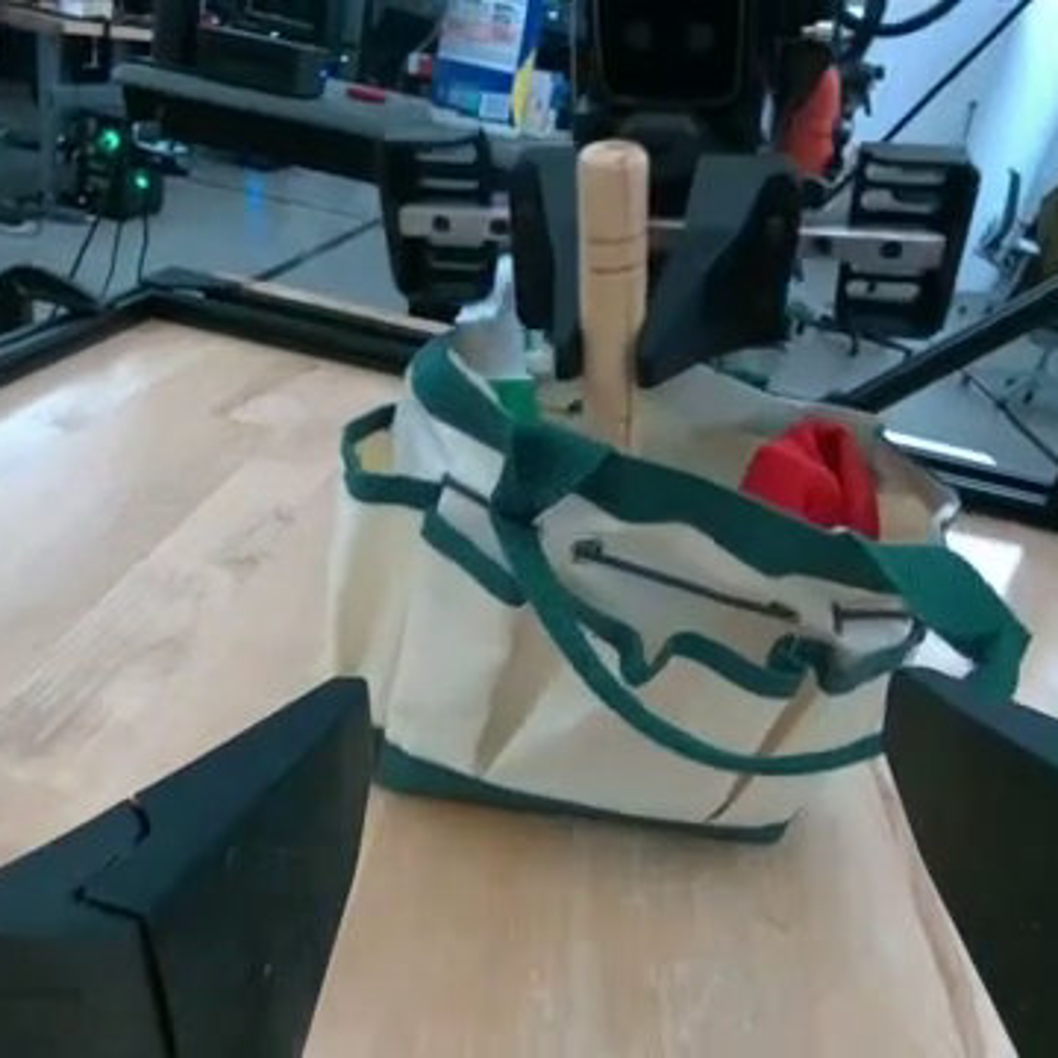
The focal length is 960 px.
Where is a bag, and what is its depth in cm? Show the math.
Position in the image: (627, 642)
Edges: (333, 549), (1023, 645)
Apparent size = sqrt((1023 - 333)^2 + (645 - 549)^2) = 697 px
True size ≈ 19.4 cm
Depth = focal length * true size / apparent size = 960 * 19.4 / 697 = 26.7 cm
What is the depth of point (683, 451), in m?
0.34
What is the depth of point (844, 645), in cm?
24.6
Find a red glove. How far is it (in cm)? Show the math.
Position in the image: (809, 471)
Edges: (766, 447), (874, 495)
Apparent size = sqrt((874 - 766)^2 + (495 - 447)^2) = 118 px
True size ≈ 3.7 cm
Depth = focal length * true size / apparent size = 960 * 3.7 / 118 = 30.1 cm
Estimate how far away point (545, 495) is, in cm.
24.1
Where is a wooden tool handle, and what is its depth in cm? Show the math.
Position in the image: (615, 163)
Edges: (612, 142), (612, 442)
Apparent size = 442 - 142 = 300 px
True size ≈ 7.2 cm
Depth = focal length * true size / apparent size = 960 * 7.2 / 300 = 23.0 cm
